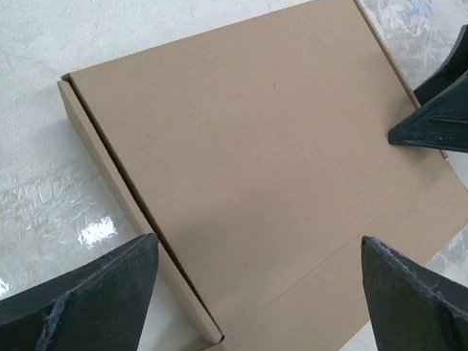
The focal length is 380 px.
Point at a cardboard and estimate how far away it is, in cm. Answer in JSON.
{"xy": [235, 137], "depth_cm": 25.4}
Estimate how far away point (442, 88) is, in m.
0.369
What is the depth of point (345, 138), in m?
0.296
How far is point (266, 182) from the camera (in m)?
0.257
